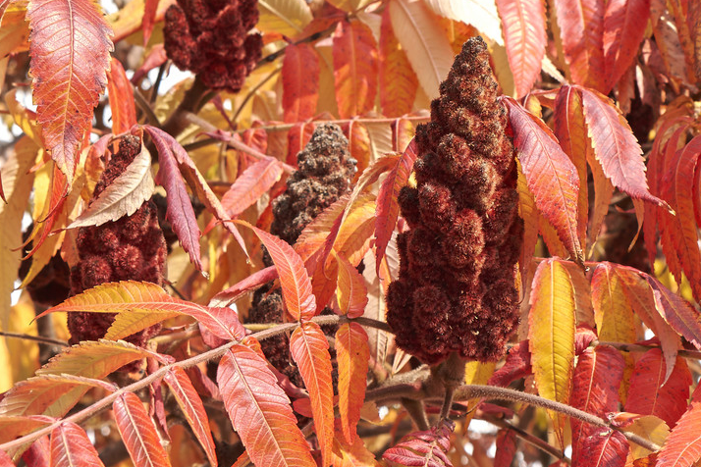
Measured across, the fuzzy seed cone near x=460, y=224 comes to 5.9 centimetres.
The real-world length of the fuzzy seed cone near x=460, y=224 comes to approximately 16.1 centimetres.
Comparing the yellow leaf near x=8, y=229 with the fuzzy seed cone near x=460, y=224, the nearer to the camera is the fuzzy seed cone.
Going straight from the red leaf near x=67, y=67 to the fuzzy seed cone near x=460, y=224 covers 20.5 centimetres.
